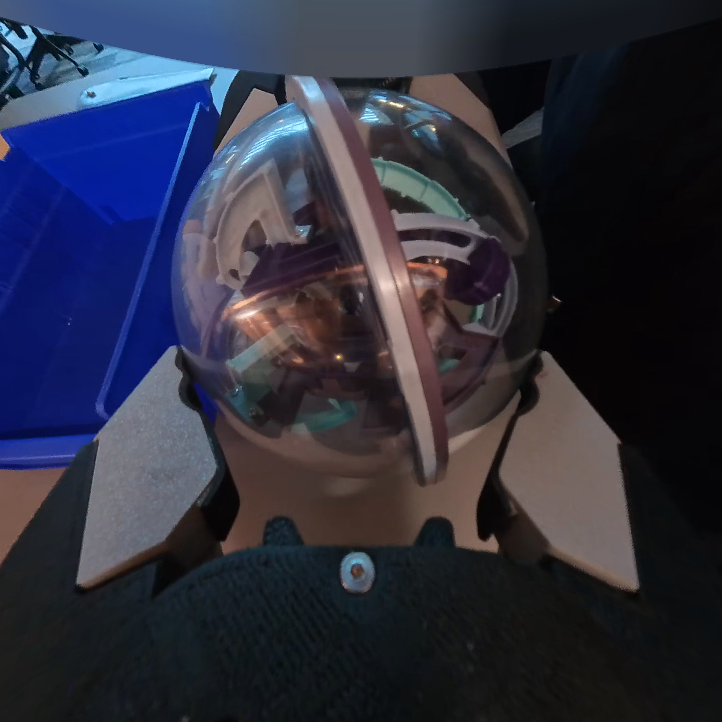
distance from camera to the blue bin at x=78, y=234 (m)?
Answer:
Close to 0.329 m.
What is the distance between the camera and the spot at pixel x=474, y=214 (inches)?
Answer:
Approximately 3.6 in.
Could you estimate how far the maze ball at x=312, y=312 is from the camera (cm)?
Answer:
8.3 cm or so.
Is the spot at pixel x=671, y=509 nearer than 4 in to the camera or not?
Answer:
Yes
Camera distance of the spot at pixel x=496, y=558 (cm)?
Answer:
Approximately 5.1 cm.
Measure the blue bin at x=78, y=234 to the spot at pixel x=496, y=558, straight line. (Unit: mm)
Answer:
About 464 mm apart.
